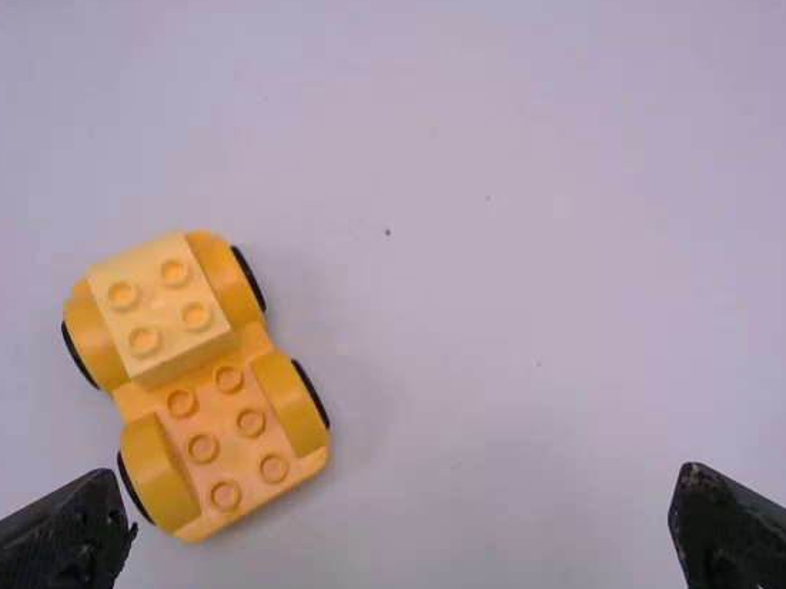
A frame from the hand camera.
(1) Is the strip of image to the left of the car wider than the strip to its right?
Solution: no
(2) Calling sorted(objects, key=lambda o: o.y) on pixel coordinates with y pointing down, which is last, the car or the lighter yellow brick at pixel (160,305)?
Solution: the car
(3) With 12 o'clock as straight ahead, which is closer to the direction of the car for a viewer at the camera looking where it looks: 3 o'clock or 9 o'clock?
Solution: 9 o'clock
